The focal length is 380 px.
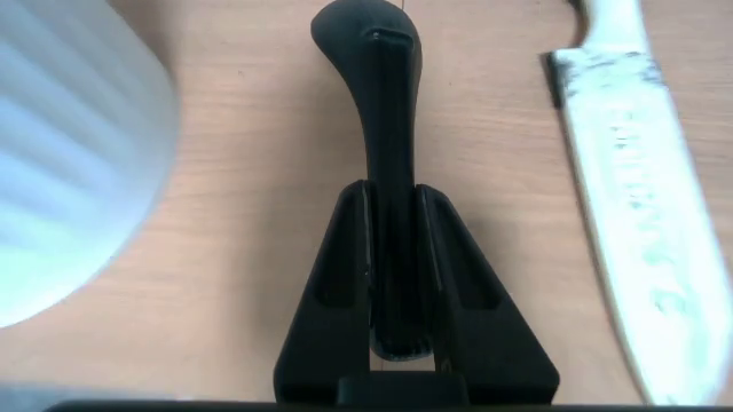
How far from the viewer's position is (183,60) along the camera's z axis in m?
0.211

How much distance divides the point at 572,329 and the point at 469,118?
0.109 m

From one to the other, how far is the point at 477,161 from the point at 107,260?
183 mm

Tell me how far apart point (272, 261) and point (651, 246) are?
0.541 feet

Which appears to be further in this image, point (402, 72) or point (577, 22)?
point (577, 22)

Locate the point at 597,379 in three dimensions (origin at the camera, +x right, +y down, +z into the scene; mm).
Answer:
(97, 73, 155)

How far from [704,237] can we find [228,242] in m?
0.208

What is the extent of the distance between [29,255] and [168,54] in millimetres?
129

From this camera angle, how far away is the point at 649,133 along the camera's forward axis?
167 millimetres

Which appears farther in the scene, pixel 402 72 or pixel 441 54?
pixel 441 54

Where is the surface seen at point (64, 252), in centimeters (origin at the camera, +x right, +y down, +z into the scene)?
(-12.3, 1.9, 15.2)

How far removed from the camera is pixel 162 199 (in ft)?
0.617

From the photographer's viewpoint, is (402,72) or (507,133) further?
(507,133)

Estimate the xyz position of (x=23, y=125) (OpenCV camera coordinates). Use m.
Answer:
(-0.110, -0.026, 0.120)

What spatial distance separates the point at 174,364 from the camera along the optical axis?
0.169m

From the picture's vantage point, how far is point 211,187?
0.624 ft

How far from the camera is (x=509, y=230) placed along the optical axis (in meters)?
0.176

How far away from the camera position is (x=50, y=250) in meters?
0.146

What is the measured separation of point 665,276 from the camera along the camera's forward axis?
5.81 inches

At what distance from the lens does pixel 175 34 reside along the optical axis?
21.6 cm

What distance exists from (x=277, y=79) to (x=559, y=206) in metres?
0.158
